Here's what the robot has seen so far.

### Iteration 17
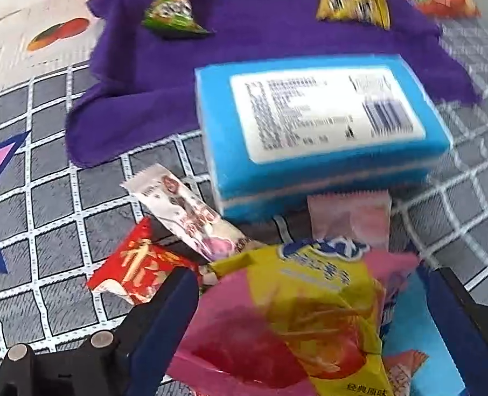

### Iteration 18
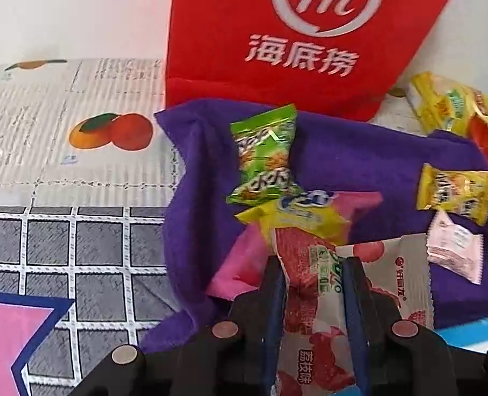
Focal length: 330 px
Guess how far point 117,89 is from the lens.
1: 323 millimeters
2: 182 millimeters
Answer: 1
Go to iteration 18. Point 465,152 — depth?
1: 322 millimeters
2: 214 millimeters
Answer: 1
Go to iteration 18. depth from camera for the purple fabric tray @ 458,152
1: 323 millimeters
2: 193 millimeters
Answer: 1
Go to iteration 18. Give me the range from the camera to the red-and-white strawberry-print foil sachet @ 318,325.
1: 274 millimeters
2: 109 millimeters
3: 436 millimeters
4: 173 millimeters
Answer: 2
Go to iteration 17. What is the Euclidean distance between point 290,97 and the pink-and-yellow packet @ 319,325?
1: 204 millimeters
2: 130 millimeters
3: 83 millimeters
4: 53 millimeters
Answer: 2
